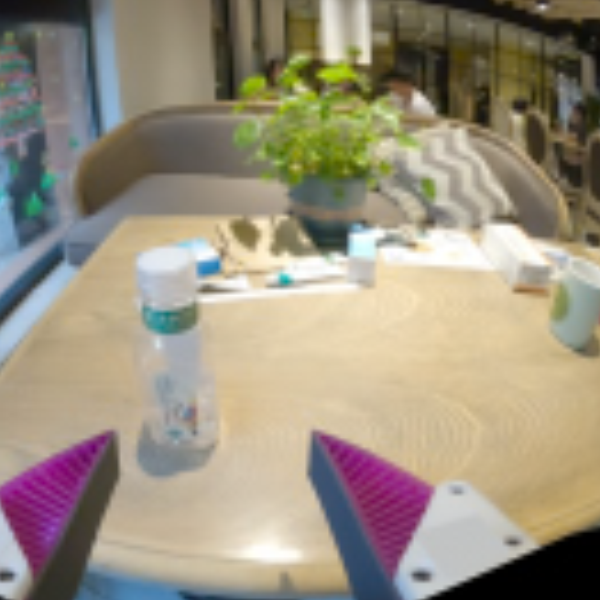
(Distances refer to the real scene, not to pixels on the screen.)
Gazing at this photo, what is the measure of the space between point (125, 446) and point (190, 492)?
0.074 metres

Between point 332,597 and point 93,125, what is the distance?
6.470 ft

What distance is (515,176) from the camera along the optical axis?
4.608 feet

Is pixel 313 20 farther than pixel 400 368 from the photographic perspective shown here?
Yes

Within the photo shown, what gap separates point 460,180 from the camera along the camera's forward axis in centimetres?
133.9

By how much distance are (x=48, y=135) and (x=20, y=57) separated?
0.362m

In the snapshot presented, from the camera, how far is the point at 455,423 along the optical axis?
0.350 meters

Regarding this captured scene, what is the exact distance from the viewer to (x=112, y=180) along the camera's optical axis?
52.05 inches

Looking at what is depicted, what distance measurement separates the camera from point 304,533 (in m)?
0.253

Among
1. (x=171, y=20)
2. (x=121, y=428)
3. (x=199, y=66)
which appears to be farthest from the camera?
(x=199, y=66)

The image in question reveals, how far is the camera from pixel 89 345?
40.9 cm

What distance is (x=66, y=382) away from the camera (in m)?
0.355

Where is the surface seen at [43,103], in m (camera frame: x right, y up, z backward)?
(-0.944, 0.768, -1.165)

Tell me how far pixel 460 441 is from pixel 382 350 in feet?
0.471

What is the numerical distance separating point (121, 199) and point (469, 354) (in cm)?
131.2

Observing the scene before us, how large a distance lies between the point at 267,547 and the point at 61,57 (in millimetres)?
1785

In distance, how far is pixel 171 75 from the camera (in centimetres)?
220.1

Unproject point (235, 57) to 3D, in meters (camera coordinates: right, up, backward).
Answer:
(-0.632, 2.888, -4.108)

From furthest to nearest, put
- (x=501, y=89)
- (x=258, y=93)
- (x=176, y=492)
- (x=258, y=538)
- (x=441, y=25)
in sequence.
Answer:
(x=501, y=89) > (x=441, y=25) > (x=258, y=93) > (x=176, y=492) > (x=258, y=538)

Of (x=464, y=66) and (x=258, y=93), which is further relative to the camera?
(x=464, y=66)

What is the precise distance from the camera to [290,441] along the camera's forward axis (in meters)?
0.326

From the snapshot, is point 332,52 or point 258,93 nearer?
point 258,93

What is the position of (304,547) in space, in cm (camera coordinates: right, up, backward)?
(1.2, -17.2, -24.2)
